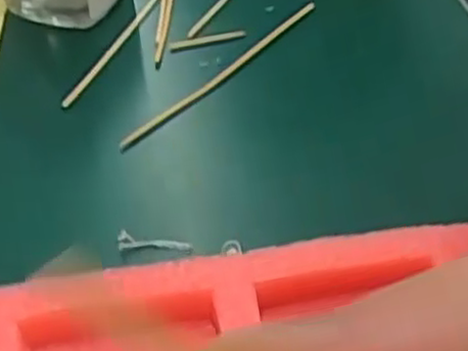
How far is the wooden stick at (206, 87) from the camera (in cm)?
37.3
